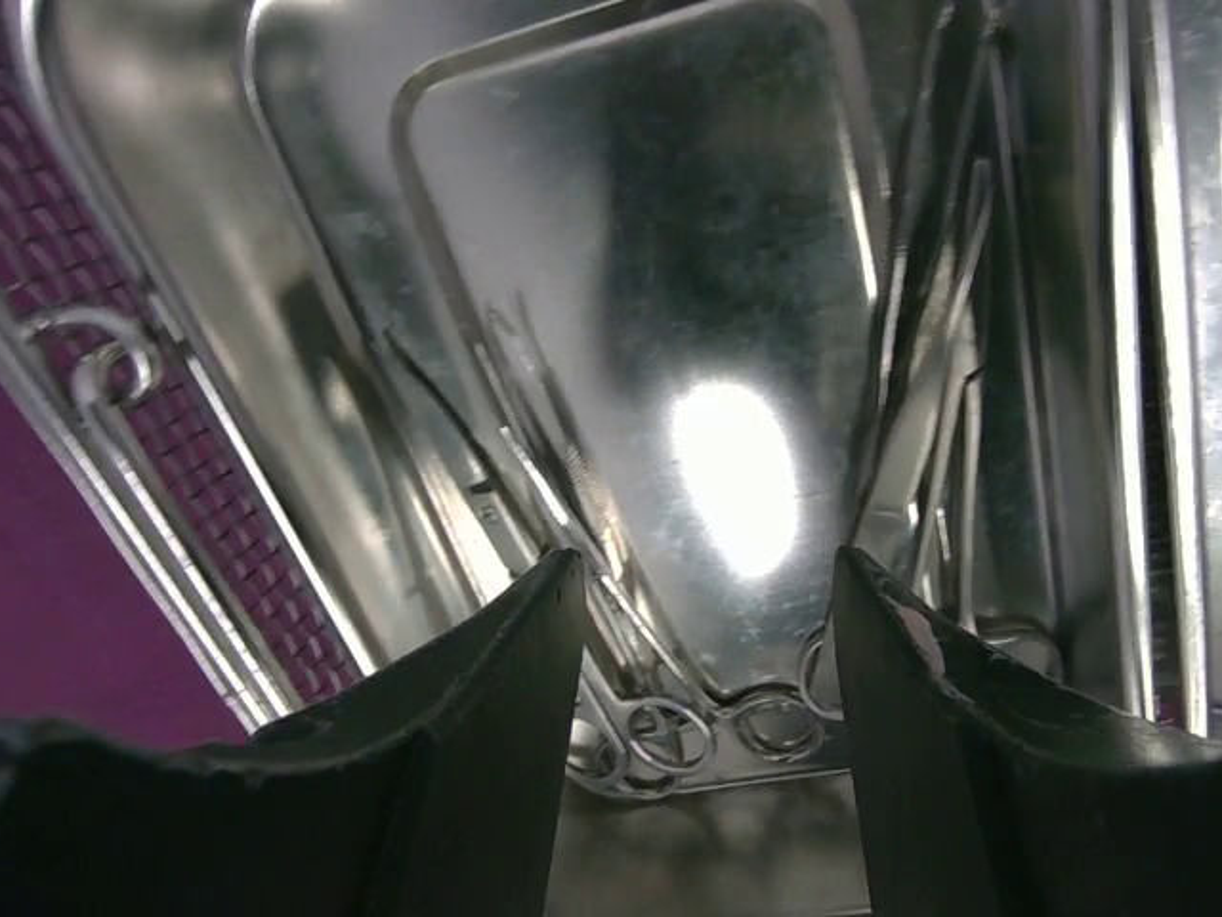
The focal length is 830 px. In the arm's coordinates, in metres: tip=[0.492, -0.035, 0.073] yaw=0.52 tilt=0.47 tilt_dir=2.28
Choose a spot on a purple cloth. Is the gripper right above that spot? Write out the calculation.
Purple cloth: at (31, 629)
Where the gripper would land: (726, 452)
Gap right in the picture ≈ -0.208 m
Gap up in the picture ≈ -0.067 m
Picture right, in the arm's axes = (cos(yaw), sin(yaw)) = (cos(0.52), sin(0.52)) = (0.868, 0.497)
Picture up, in the arm's axes = (-sin(yaw), cos(yaw)) = (-0.497, 0.868)
Move = gap right × picture right + gap up × picture up = -0.208 × (0.868, 0.497) + (-0.067) × (-0.497, 0.868) = (-0.147, -0.162) m
Target = tip + move = (0.492, -0.035) + (-0.147, -0.162) = (0.345, -0.197) m
Length of the move = √((-0.147)² + (-0.162)²) = 0.219 m
Lined up (within 0.02 m)? 0.219 ≥ 0.02, so no
